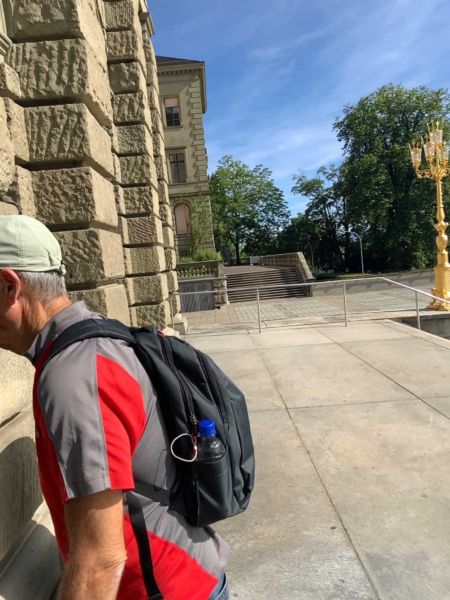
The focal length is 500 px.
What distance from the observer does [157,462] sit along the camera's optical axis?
941 mm

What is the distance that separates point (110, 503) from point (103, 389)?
190mm

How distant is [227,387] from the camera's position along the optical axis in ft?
3.33

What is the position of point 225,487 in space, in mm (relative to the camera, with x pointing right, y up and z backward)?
(2, -373, -959)

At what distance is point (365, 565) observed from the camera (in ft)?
8.28

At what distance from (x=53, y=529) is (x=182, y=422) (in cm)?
30

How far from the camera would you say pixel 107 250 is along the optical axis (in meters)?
4.28

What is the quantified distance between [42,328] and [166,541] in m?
0.47

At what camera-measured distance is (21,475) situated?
82.4 inches

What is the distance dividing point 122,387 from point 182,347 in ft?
0.52

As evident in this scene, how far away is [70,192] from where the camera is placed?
4.20 metres

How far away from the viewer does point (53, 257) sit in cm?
98

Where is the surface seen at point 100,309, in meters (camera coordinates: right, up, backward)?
(-1.04, -0.13, -4.19)

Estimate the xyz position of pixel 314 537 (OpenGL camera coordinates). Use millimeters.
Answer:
(506, -1366, -2801)

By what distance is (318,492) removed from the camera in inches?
129

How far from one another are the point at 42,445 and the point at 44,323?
0.23 metres

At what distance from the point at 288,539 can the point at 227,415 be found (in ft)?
7.14

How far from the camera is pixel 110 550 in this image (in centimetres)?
82
